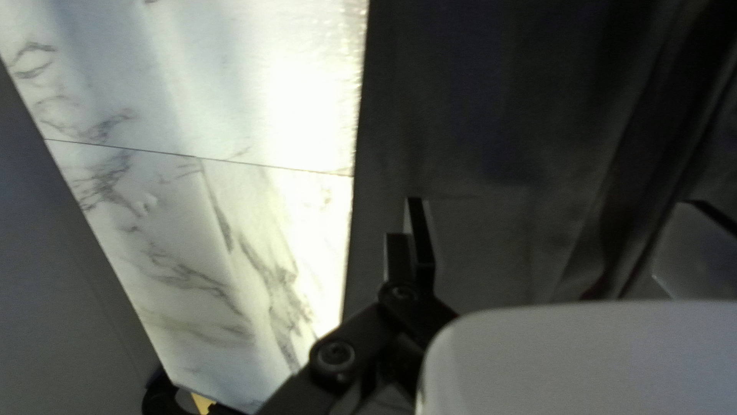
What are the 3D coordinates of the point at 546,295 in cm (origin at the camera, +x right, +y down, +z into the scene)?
(8.8, 3.8, 21.2)

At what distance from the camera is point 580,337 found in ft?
0.248

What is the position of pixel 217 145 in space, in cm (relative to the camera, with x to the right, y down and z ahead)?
(-9.5, -4.5, 26.0)

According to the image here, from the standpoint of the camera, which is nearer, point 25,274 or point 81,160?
point 81,160

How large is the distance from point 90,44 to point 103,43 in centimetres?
1.2

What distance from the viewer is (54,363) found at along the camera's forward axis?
0.394 metres

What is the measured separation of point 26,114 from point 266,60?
23.9cm

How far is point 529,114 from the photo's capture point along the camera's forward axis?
0.173m

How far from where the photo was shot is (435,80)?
0.591 feet

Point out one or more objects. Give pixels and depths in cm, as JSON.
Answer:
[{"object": "tabletop", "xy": [306, 100], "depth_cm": 21.7}]

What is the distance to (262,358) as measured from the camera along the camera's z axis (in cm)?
37.8

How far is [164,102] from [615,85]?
0.241 metres

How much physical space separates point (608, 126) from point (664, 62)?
2.7 cm

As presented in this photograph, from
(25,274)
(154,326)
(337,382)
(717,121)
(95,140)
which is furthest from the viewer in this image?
(154,326)

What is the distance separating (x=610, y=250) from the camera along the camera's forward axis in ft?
0.616

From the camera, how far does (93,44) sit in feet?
0.836

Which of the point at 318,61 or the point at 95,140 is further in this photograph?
the point at 95,140

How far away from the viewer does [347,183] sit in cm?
23.6
